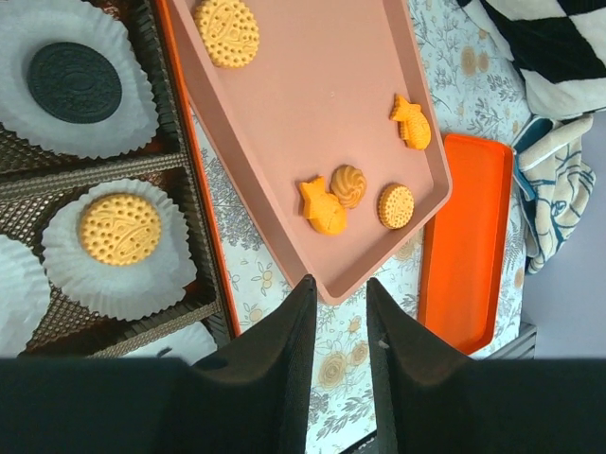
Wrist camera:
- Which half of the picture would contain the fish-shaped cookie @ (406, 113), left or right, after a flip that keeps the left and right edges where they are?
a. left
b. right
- b. right
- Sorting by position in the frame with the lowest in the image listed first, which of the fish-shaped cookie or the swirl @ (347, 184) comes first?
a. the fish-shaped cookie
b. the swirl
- b. the swirl
